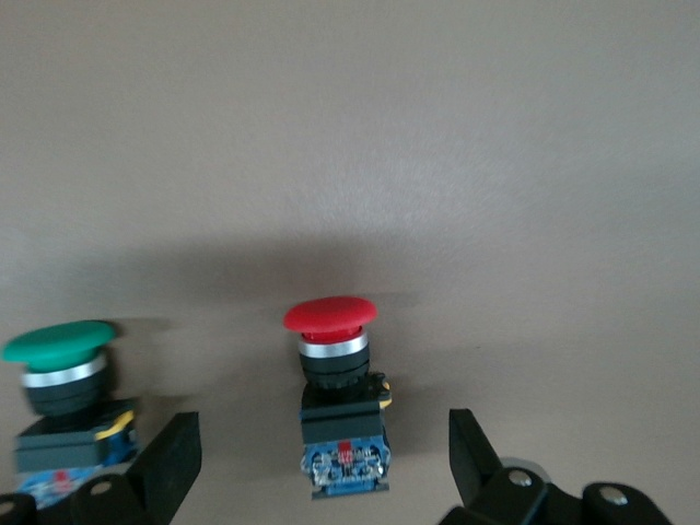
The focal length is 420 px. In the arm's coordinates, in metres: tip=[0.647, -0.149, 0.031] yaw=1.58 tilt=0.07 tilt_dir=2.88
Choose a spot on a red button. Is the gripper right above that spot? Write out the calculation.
Red button: at (331, 377)
Spot straight below the gripper: (325, 409)
Error right in the picture ~ 0.002 m
Error up in the picture ~ 0.013 m
Picture right, in the arm's axes = (cos(yaw), sin(yaw)) = (cos(1.58), sin(1.58)) = (-0.009, 1.000)
Picture up, in the arm's axes = (-sin(yaw), cos(yaw)) = (-1.000, -0.009)
Move = error right * picture right + error up * picture up = 0.002 * (-0.009, 1.000) + 0.013 * (-1.000, -0.009) = (-0.013, 0.002) m
Target = tip + move = (0.647, -0.149) + (-0.013, 0.002) = (0.634, -0.147) m
Distance to move = sqrt((-0.013)**2 + 0.002**2) = 0.013 m
Lined up (within 0.02 m)? 0.013 < 0.02, so yes
